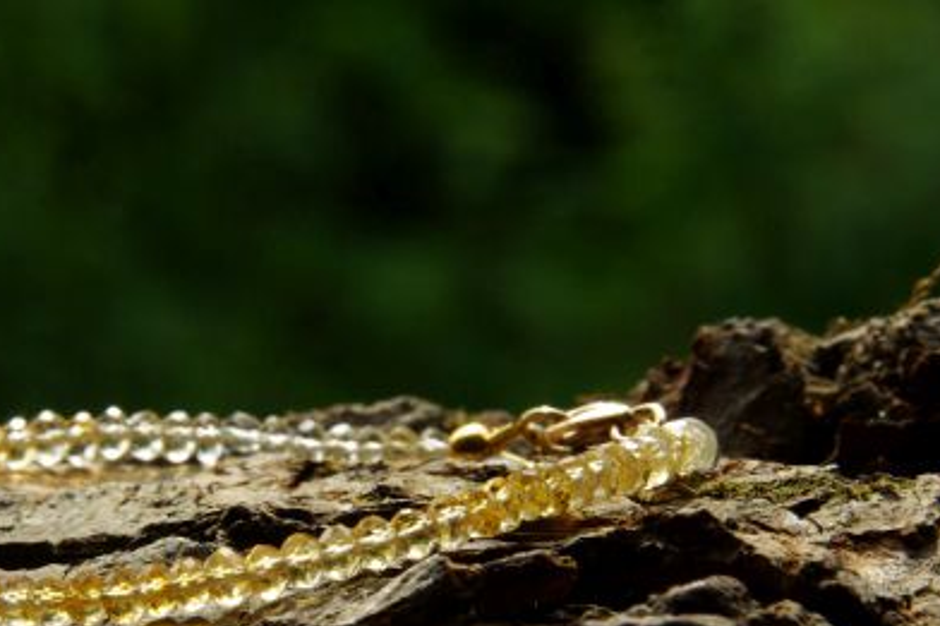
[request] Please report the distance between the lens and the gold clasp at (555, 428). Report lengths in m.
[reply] 0.211 metres
